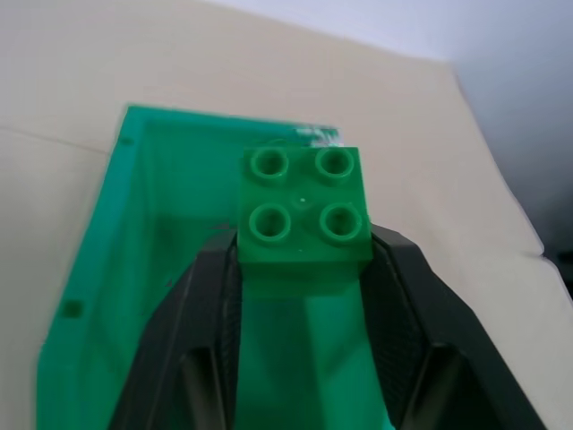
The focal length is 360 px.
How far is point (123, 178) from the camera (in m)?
0.159
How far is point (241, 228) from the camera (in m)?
0.084
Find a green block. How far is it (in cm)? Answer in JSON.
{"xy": [305, 245], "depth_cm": 8.1}
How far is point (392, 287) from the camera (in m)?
0.068
